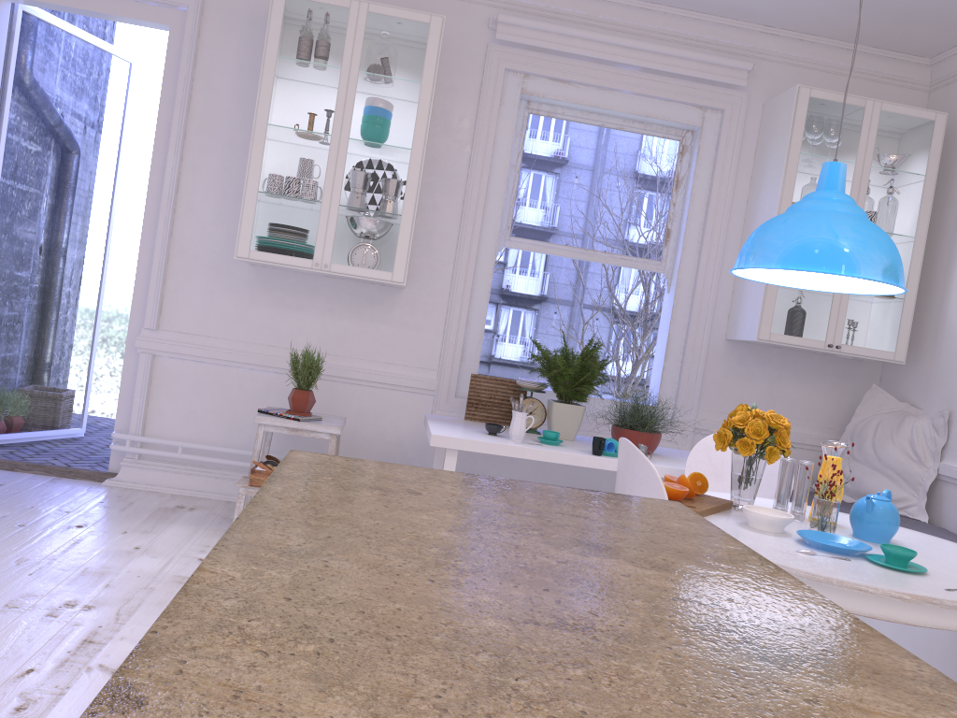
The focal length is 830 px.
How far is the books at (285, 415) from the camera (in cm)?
394.8
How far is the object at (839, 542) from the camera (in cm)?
229.8
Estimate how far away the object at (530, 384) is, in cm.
411.0
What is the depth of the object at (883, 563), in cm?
218.3
